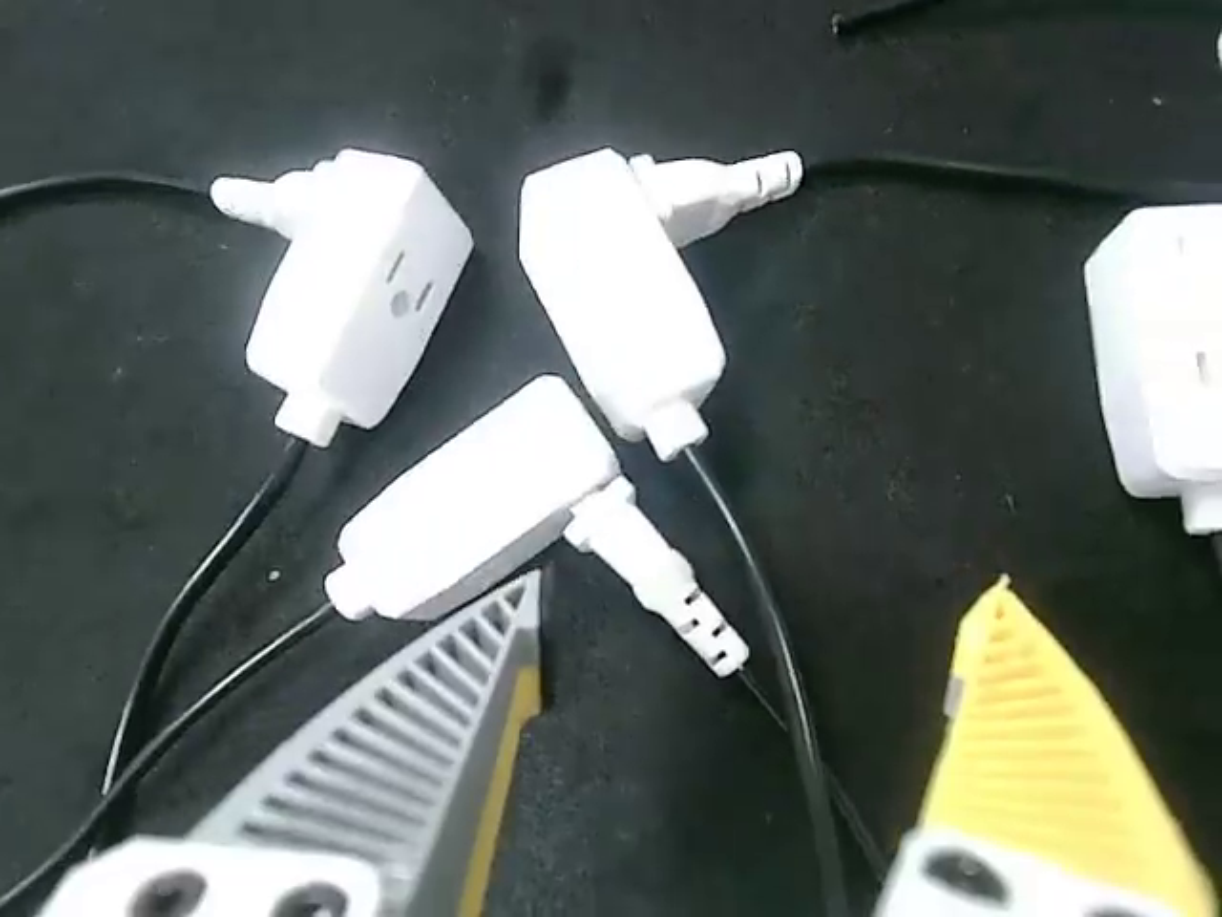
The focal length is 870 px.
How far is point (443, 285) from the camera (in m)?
0.182
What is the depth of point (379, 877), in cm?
7.1
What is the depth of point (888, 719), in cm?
15.5
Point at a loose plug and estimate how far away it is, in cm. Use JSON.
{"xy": [659, 574], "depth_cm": 15.1}
